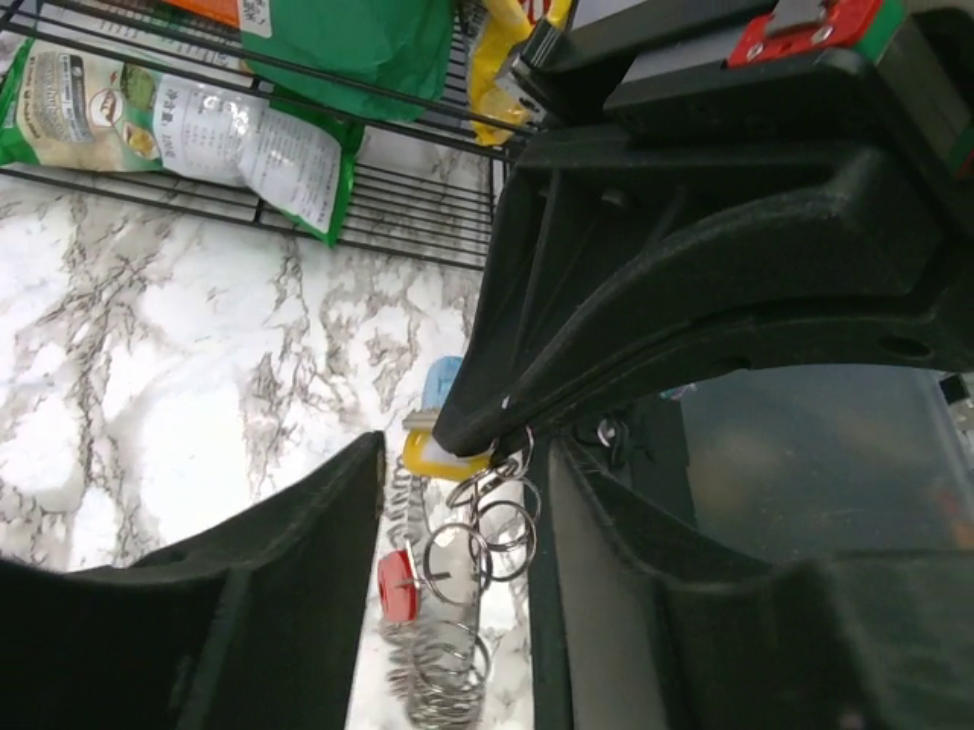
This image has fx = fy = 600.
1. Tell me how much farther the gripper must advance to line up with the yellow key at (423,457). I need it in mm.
About 13 mm, forward only.
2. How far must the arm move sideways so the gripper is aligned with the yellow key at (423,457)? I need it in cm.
Probably 1.4 cm left.
